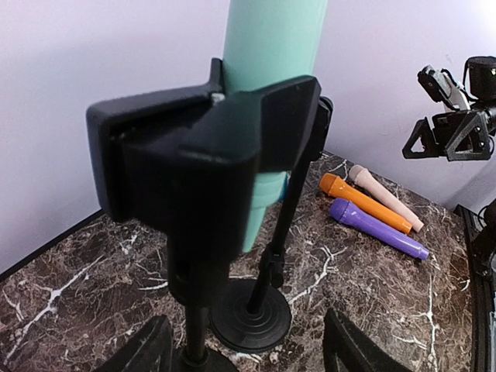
Question: If I crop the image to keep only what lies right of the gripper, will the purple microphone still be in the crop?
Answer: Yes

Question: Which side of the purple microphone do I nudge, left or right, so it ends up farther from the middle of the image?
Answer: Left

